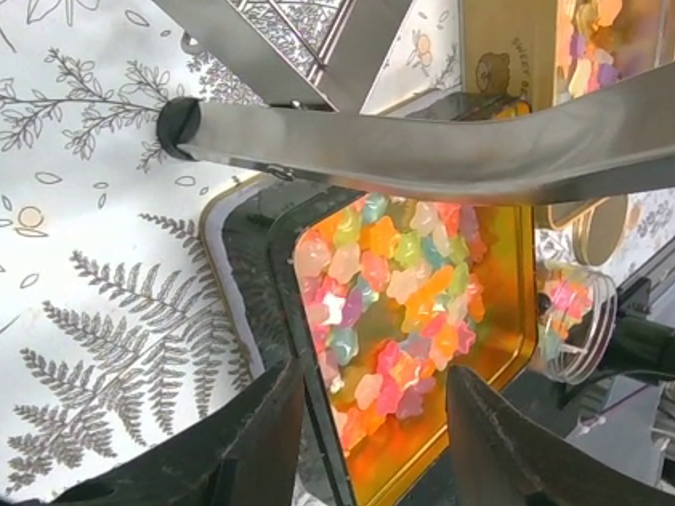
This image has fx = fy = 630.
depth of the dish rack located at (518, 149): 13.3 centimeters
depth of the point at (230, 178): 26.6 centimeters
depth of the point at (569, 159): 11.6 centimeters
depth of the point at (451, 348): 38.2 centimeters
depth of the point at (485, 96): 31.7 centimeters
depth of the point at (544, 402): 56.0 centimeters
